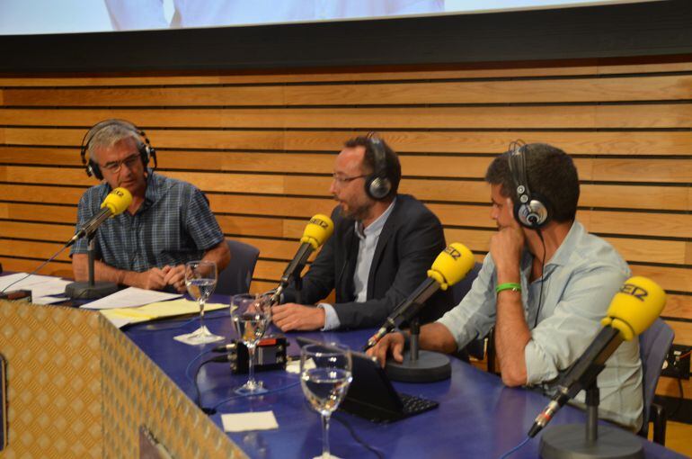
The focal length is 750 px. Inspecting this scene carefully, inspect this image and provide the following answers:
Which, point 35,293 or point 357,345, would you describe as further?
point 35,293

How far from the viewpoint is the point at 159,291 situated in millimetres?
3193

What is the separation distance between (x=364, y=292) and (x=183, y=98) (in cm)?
267

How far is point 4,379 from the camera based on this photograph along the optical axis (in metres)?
2.45

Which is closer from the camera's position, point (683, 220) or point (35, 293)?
point (35, 293)

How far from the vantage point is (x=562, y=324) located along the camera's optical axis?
2010 mm

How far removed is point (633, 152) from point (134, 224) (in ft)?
8.57

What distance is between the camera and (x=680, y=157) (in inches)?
154

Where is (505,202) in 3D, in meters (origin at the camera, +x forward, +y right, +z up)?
(2.28, 0.48, 0.08)

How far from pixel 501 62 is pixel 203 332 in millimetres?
2617

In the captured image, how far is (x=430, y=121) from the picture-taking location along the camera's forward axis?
4520 mm

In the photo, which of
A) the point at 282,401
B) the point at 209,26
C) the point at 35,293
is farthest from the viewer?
the point at 209,26

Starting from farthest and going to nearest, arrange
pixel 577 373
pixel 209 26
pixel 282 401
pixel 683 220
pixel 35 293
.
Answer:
pixel 209 26, pixel 683 220, pixel 35 293, pixel 282 401, pixel 577 373

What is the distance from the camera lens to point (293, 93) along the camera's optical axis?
4.89m

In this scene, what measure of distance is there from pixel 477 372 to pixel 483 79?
264 centimetres

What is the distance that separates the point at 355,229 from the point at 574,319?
4.49ft

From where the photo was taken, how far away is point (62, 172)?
18.4ft

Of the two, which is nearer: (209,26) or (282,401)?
(282,401)

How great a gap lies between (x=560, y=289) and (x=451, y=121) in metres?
2.44

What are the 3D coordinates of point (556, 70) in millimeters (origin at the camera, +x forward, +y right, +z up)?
(4137, 1160, 873)

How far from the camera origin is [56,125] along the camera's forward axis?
18.4 feet

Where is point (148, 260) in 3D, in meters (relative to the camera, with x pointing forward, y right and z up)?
(3.69, -0.97, -0.15)

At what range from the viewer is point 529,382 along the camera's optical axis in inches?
75.8
